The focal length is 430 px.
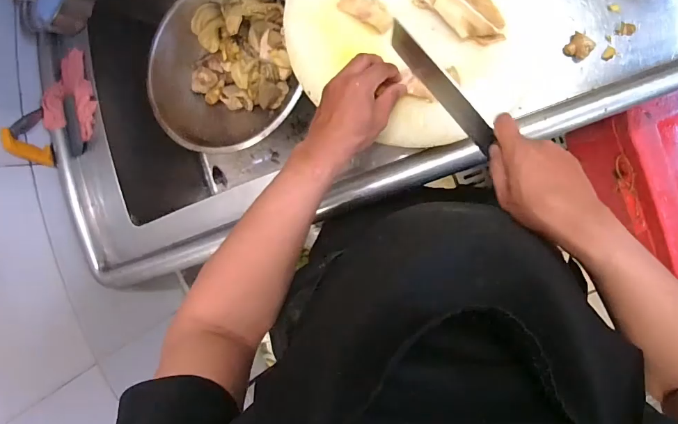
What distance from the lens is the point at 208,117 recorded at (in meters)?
0.909

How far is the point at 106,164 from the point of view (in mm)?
761

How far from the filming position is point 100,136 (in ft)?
2.480

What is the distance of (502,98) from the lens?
54.8 cm

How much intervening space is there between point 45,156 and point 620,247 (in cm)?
96.6

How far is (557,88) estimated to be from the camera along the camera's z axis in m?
0.563

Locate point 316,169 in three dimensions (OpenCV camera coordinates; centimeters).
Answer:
(-2.4, -4.6, 46.9)

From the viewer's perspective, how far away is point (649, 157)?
76.5cm

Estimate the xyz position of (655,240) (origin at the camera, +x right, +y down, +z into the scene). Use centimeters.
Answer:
(74.3, 9.0, 82.3)

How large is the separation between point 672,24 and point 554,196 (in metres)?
0.484

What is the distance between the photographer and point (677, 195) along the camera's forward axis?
29.65 inches

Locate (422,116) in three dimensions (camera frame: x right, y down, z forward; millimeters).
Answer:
(107, -123, 538)

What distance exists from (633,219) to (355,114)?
0.788m

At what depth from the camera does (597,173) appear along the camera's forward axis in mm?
968

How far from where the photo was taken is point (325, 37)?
0.553 meters
